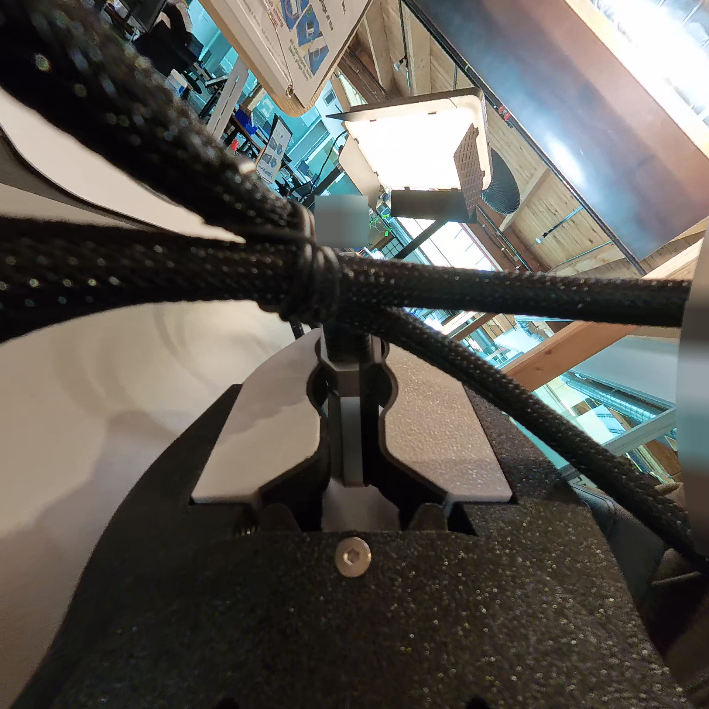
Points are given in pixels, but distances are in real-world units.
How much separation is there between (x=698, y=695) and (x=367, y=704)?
9.12 inches

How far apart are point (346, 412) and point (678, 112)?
2.583 m

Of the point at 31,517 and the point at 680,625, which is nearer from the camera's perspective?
the point at 31,517

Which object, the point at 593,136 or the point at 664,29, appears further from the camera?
the point at 593,136

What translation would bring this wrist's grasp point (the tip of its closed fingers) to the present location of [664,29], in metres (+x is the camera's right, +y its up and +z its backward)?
(1.241, 1.288, -1.045)

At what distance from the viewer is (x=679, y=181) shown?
1.654 meters

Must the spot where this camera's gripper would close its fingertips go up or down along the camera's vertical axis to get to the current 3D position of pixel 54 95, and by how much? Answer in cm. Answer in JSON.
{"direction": "up", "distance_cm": 2.2}

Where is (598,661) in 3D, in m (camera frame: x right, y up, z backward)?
(0.032, -0.041, -0.039)

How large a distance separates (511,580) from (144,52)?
14.619ft

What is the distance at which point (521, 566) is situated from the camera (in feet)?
0.160

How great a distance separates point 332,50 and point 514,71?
2.218m

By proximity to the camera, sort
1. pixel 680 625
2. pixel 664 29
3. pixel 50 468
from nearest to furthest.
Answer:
pixel 50 468
pixel 680 625
pixel 664 29

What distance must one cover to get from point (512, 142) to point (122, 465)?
17.323 ft

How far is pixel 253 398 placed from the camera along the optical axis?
0.088 metres

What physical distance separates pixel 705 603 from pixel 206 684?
0.593 feet

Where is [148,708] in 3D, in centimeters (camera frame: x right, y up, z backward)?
(-2.5, -4.3, -3.6)

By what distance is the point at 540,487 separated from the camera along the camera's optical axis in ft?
0.211

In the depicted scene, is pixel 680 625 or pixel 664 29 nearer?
pixel 680 625

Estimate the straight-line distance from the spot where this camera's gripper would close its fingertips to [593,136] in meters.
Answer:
2.475

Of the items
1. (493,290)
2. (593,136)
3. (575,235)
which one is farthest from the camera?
(575,235)

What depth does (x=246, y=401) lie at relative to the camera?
0.286ft

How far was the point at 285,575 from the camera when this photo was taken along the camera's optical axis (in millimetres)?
47

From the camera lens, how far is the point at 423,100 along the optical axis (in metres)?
0.493

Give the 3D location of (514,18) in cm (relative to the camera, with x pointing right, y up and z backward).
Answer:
(95.7, 201.1, -177.9)

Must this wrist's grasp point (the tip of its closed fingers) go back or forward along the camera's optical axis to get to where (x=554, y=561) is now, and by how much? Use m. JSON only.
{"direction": "back", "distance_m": 0.091}

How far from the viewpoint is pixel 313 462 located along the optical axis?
7.0 centimetres

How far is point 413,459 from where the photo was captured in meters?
0.070
